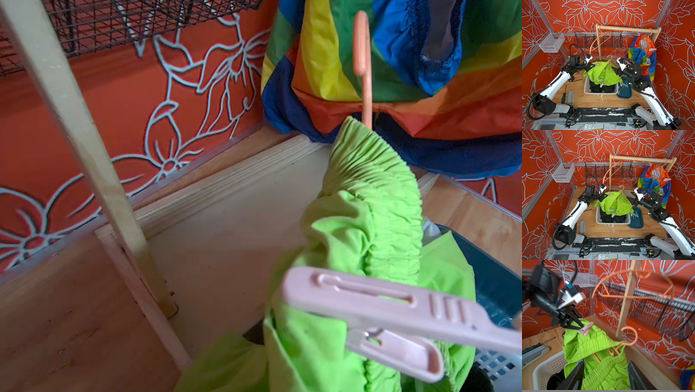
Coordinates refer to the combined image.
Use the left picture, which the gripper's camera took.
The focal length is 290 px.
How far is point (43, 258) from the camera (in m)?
0.419
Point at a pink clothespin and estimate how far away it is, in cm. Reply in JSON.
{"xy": [410, 320], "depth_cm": 9.4}
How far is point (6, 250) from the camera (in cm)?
39.4
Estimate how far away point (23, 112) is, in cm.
33.8
